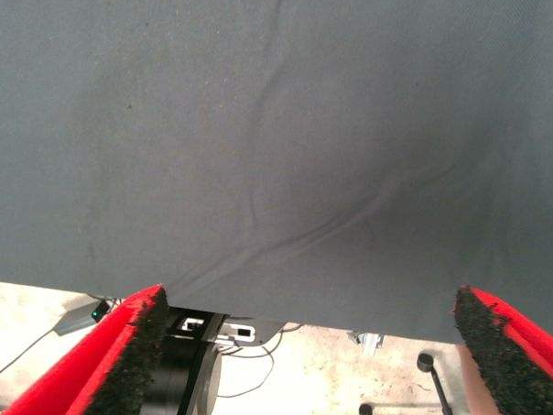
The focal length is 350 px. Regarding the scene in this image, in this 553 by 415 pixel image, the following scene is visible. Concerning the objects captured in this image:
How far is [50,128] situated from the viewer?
0.727 ft

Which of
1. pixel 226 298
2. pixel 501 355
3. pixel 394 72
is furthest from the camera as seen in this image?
pixel 226 298

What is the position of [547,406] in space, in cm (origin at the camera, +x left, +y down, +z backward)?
(-5.0, 3.7, -6.4)

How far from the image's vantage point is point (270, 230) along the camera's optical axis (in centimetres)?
23.8

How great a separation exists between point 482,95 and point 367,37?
71 mm

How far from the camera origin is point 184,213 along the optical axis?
0.785 ft

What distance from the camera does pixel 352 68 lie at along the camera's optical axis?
0.19m

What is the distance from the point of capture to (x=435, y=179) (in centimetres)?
21.2

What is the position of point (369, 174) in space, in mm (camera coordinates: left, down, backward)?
(-57, -20, -216)

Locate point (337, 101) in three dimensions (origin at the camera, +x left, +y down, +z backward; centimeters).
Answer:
(-3.4, -6.0, -20.0)

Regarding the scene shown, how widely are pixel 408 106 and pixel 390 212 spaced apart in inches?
2.60

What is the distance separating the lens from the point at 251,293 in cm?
26.2

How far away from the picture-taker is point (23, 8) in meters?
0.20

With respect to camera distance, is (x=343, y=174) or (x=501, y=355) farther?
(x=343, y=174)

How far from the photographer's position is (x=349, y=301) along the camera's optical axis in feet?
0.84

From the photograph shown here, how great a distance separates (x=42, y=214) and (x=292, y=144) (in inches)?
7.25

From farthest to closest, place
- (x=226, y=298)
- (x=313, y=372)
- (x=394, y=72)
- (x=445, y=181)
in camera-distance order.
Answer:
(x=313, y=372), (x=226, y=298), (x=445, y=181), (x=394, y=72)

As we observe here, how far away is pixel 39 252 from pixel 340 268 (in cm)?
22.3

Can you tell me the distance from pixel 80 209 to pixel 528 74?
286mm

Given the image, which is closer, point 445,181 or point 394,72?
point 394,72

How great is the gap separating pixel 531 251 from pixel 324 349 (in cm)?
115.2

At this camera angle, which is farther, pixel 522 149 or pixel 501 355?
pixel 522 149

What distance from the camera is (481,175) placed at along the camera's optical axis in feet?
0.68
